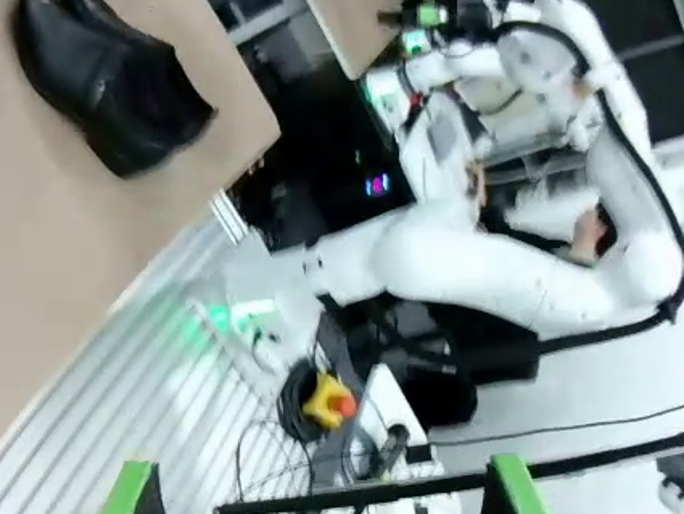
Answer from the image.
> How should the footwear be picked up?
Grip it gently by the rim of the opening so the upper isn't creased or scratched.
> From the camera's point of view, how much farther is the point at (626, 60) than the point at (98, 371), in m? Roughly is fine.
3.0m
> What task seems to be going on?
Probably a robot handling footwear
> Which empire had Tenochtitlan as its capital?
The Aztec Empire
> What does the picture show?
A tilted, blurry view of white robot arms beside a wooden surface with black footwear on it, with a red and yellow button and cables nearby.
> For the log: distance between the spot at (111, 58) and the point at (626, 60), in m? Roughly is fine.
4.0m
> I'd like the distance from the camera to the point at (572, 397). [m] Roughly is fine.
2.8m
